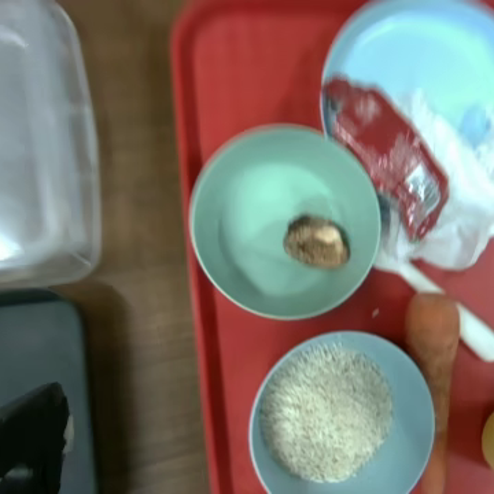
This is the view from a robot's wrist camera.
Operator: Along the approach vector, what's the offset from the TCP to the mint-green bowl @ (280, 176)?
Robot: About 23.4 cm
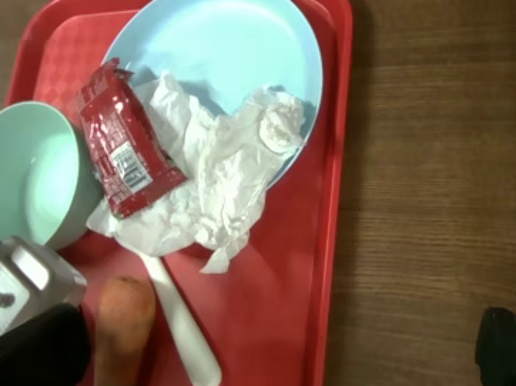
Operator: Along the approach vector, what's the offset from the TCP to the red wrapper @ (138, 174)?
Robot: About 20.5 cm
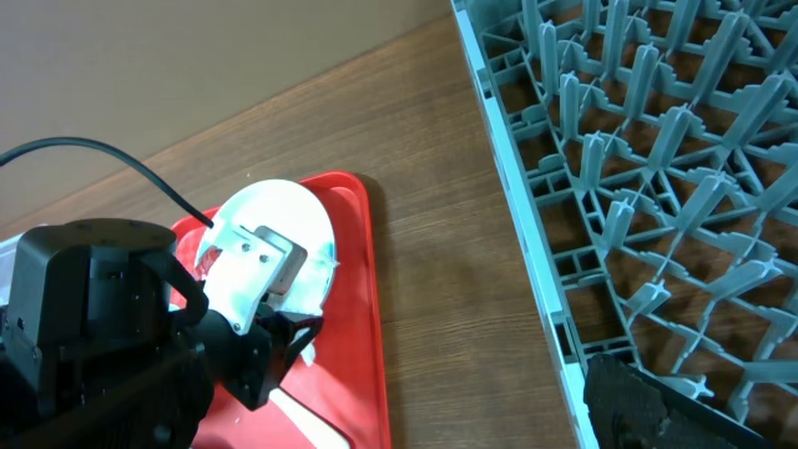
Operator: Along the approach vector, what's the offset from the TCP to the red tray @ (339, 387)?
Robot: About 20.6 cm
